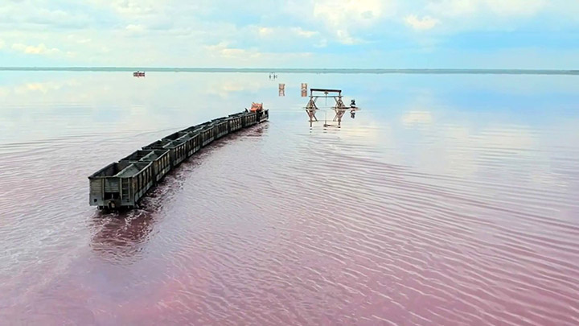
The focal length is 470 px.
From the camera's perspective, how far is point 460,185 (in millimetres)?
23281

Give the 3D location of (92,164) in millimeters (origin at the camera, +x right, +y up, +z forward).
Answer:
(-12147, -99, 28641)

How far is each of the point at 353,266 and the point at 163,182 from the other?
14150 millimetres

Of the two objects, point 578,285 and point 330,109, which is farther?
point 330,109

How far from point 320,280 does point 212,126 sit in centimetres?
2952

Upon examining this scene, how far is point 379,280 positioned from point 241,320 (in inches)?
171

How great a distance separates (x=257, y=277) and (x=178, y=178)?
13945 mm

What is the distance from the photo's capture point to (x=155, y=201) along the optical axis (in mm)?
21406

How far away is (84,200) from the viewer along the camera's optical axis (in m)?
21.2

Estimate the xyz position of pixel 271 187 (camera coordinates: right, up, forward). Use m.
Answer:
(-0.92, -1.26, 23.58)

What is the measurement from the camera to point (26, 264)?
14430 millimetres

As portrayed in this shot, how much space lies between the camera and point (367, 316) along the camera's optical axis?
461 inches

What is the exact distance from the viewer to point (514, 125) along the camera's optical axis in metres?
48.2

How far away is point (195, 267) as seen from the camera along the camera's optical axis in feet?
47.2

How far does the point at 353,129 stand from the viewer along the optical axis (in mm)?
47562

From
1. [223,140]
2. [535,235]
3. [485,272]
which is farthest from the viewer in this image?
[223,140]

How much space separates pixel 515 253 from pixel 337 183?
10.5 metres

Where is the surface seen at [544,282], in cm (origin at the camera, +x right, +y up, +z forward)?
(731, -343, 1334)

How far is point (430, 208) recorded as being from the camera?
19750 millimetres

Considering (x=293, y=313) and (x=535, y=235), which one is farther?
(x=535, y=235)

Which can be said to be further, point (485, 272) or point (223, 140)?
point (223, 140)

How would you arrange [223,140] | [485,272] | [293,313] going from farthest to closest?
[223,140] → [485,272] → [293,313]

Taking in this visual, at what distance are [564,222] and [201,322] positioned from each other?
14431 mm
